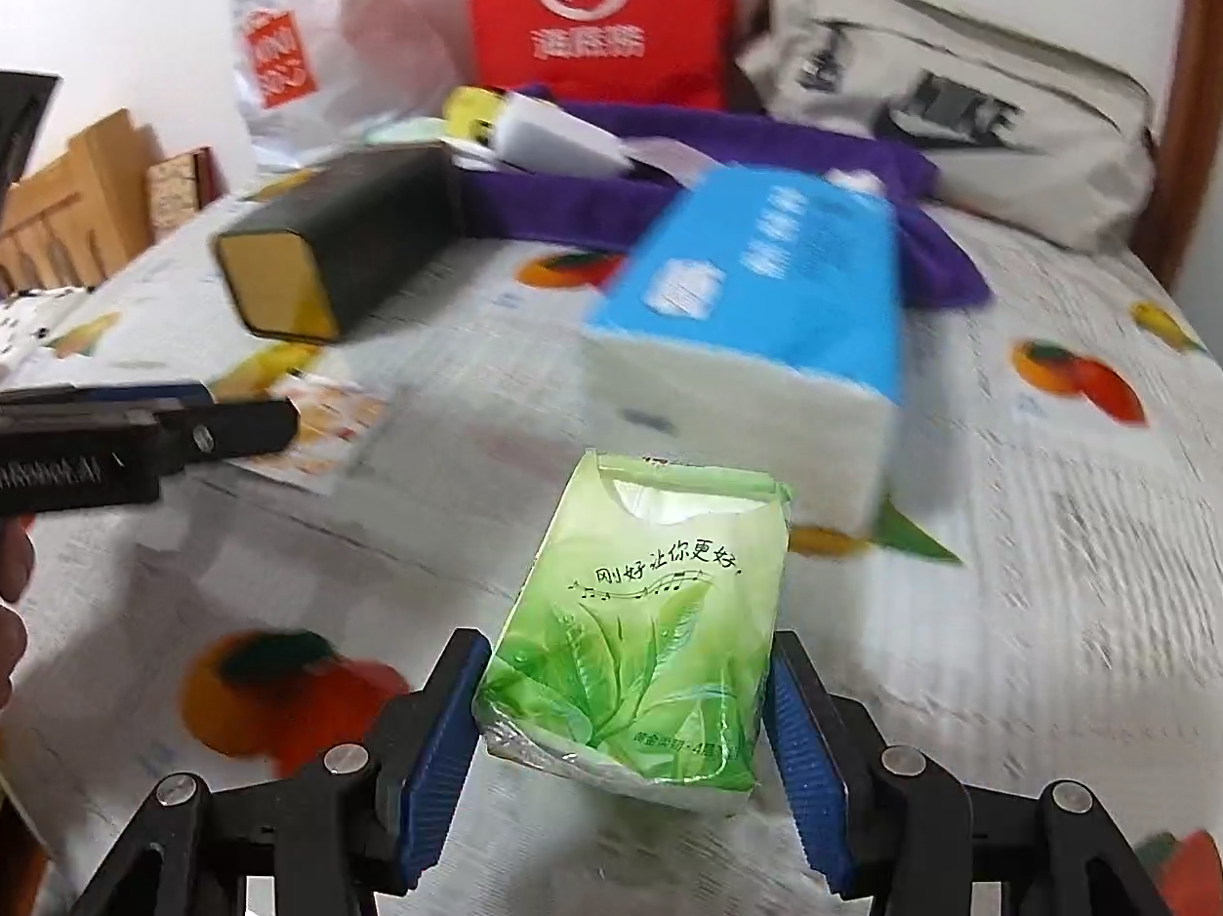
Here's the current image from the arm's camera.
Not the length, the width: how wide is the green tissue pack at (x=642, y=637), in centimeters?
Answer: 5.1 cm.
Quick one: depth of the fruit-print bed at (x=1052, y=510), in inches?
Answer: 7.0 in.
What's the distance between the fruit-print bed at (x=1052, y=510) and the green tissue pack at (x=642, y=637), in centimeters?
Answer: 16.6 cm.
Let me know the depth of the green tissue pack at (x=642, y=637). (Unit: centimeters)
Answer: 11.0 cm.
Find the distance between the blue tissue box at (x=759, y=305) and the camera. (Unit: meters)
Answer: 0.156 m.
